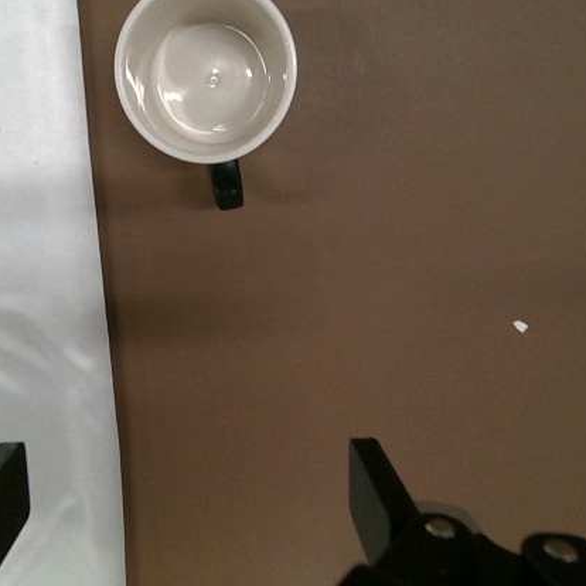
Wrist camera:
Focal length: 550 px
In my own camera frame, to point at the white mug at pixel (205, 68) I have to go up.
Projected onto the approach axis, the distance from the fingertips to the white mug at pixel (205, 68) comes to 21.7 cm.
